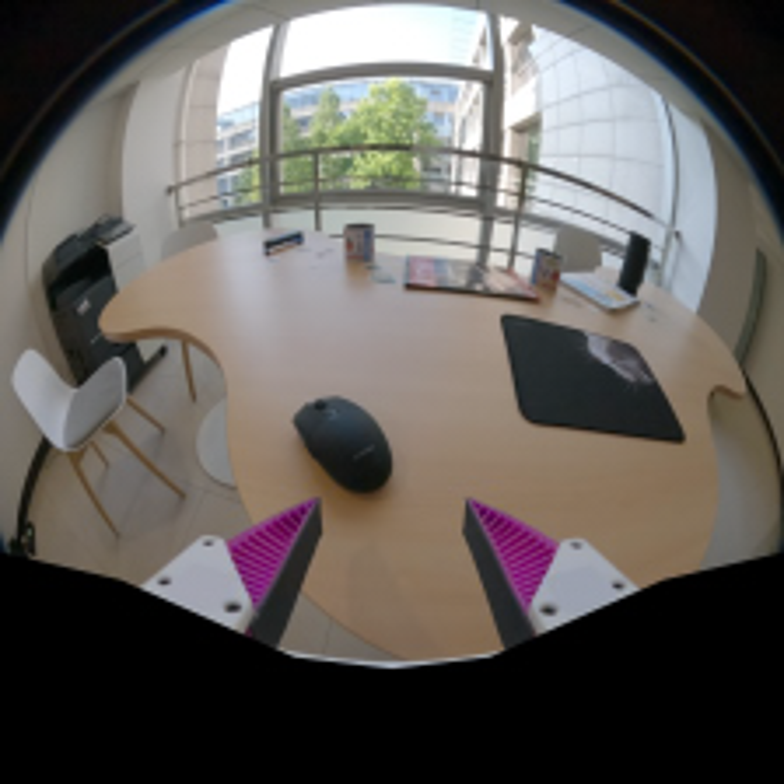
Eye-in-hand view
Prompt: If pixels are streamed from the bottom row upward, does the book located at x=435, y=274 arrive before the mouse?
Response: no

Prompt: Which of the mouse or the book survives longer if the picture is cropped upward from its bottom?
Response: the book

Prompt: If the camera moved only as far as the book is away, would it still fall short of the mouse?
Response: no

